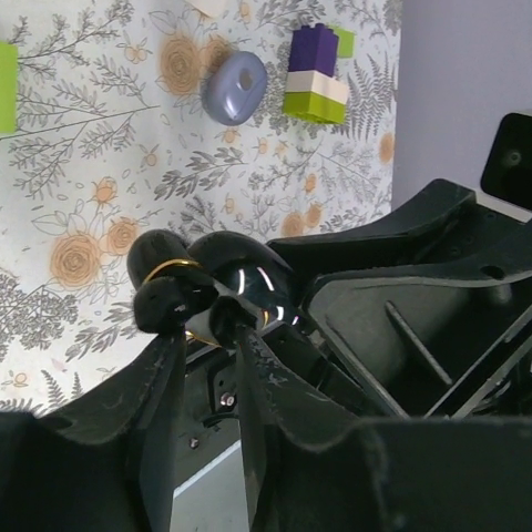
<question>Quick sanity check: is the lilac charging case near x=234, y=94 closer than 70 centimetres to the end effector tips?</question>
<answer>yes</answer>
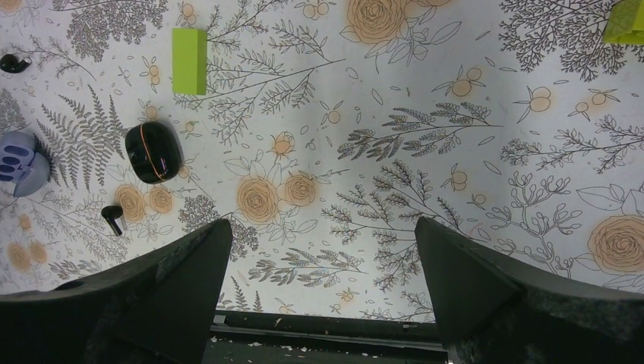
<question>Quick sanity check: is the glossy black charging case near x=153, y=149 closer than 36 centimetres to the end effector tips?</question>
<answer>yes</answer>
